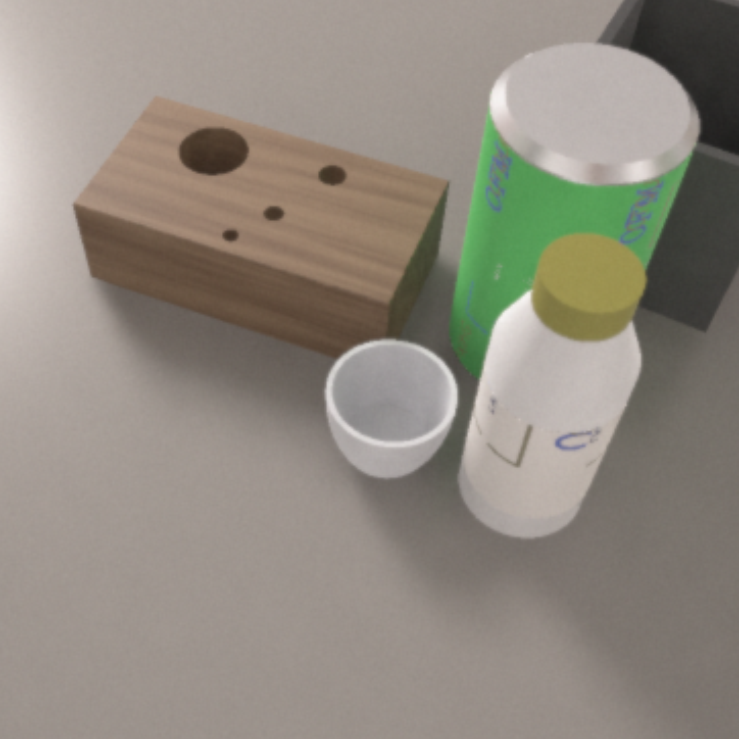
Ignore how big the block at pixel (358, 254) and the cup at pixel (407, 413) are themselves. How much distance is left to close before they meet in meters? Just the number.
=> 0.009
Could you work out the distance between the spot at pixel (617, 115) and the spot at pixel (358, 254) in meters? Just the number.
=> 0.111
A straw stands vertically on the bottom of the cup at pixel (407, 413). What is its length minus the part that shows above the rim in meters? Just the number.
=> 0.030
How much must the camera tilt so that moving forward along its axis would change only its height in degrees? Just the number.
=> 37
